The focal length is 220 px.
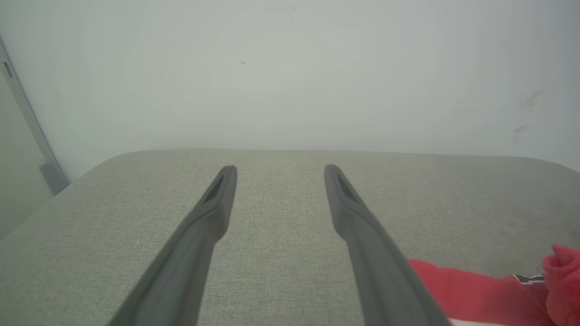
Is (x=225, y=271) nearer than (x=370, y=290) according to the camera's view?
No

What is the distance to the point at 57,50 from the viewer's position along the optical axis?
533 mm

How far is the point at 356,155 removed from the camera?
483 millimetres

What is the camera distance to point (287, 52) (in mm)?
550

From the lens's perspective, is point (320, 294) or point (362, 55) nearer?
point (320, 294)

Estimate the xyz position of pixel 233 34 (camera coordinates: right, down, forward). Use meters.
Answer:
(-0.128, -0.288, 0.528)

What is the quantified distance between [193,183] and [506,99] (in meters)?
0.859

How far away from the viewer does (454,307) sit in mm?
197

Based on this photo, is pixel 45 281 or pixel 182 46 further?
pixel 182 46

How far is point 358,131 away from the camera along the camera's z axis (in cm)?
65.6

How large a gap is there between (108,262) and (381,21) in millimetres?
670

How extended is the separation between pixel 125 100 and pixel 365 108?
0.661 metres

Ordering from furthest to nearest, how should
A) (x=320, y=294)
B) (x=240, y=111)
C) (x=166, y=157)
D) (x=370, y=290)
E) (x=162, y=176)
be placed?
(x=240, y=111) > (x=166, y=157) > (x=162, y=176) > (x=320, y=294) > (x=370, y=290)

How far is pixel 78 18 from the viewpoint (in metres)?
0.501

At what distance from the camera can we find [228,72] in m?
0.570

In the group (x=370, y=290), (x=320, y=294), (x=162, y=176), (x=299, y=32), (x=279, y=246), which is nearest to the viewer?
(x=370, y=290)

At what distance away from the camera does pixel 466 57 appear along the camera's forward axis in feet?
1.847

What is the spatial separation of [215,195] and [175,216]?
25.7cm

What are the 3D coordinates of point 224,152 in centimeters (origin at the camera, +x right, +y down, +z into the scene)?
(-13.5, -0.7, 48.3)

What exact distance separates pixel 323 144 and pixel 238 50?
13.51 inches

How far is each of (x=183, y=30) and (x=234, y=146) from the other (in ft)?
1.049

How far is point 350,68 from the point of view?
0.570m

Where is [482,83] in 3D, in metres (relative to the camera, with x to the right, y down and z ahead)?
(0.545, -0.199, 0.596)
